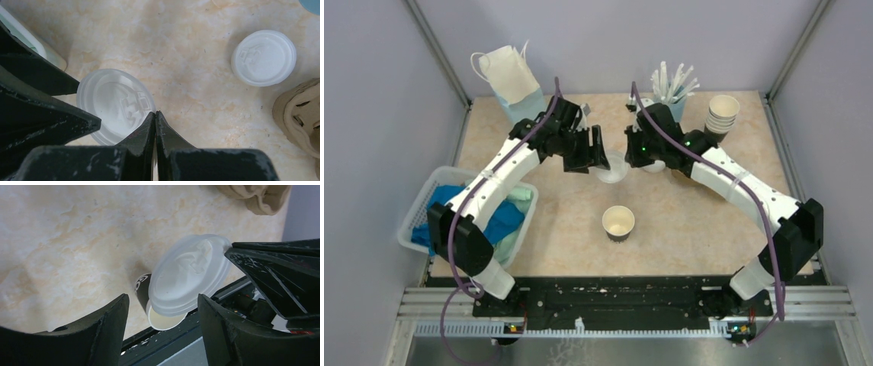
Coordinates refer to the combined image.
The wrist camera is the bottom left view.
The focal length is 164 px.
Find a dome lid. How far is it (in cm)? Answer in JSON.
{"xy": [188, 275], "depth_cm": 16.3}
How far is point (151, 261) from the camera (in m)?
0.364
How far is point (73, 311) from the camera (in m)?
0.318
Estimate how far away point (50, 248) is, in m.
0.263
